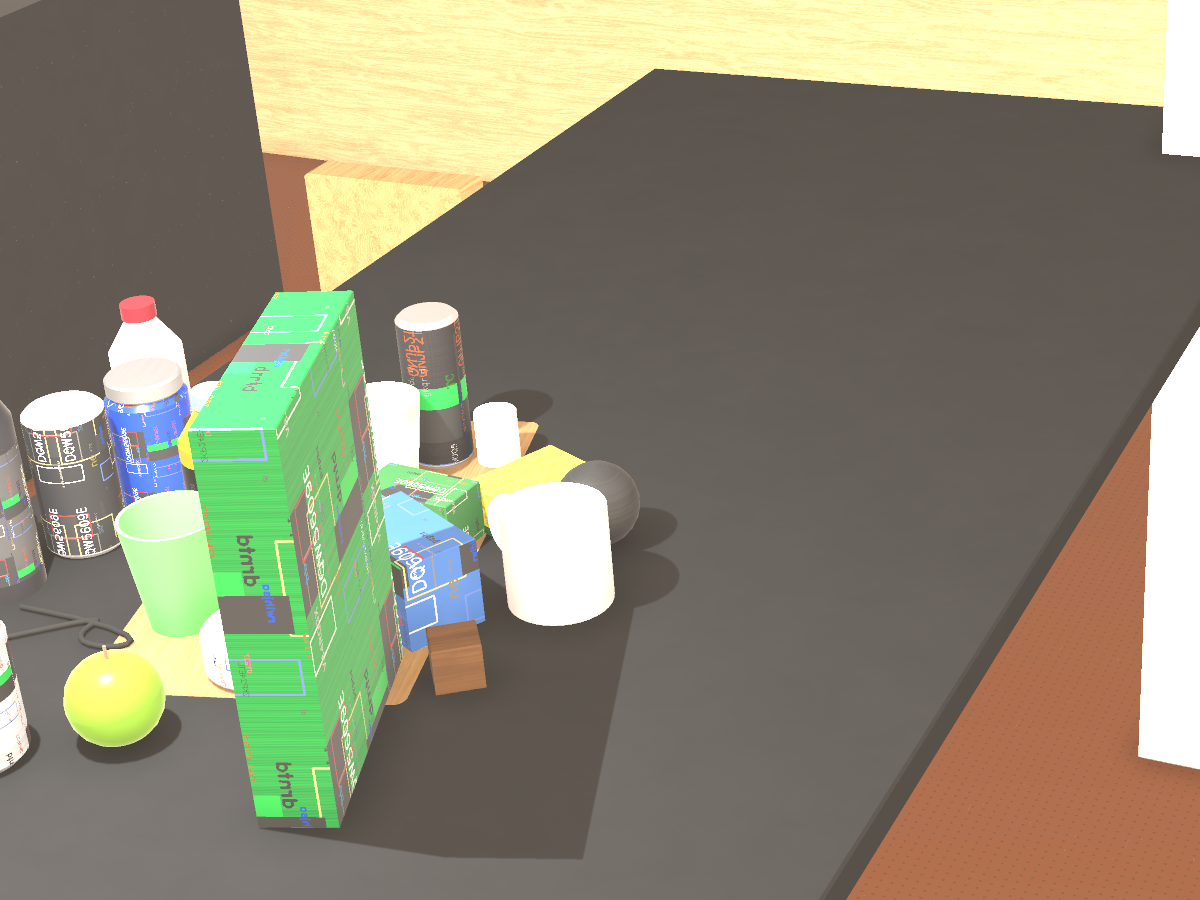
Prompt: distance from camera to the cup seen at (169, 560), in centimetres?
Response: 161

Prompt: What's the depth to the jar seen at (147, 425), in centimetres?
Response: 177

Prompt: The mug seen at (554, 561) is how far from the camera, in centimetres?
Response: 160

